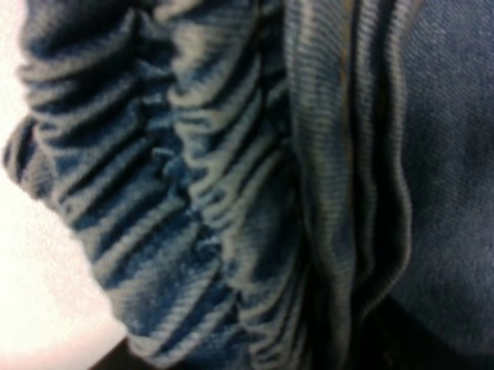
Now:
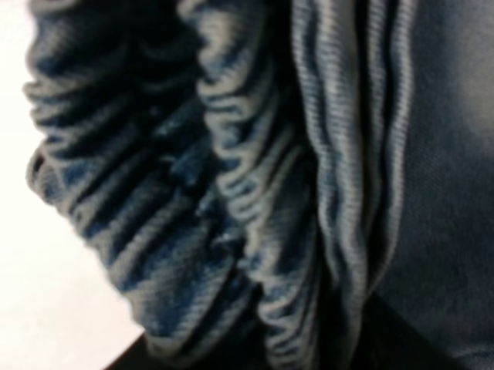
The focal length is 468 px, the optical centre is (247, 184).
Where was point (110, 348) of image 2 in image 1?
out of view
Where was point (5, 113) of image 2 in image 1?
out of view
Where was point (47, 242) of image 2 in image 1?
out of view
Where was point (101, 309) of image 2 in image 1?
out of view
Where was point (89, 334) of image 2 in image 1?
out of view
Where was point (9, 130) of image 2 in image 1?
out of view
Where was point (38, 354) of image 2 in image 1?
out of view
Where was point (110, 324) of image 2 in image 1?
out of view
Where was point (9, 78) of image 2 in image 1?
out of view
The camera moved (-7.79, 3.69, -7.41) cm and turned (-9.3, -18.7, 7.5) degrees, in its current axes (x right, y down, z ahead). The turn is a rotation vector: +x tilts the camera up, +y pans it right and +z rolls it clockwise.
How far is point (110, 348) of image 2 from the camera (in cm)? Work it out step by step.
In image 1: out of view, so can't triangulate
Estimated depth ~ 21.5 cm
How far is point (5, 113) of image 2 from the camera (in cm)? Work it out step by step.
In image 1: out of view, so can't triangulate
Estimated depth ~ 19.0 cm
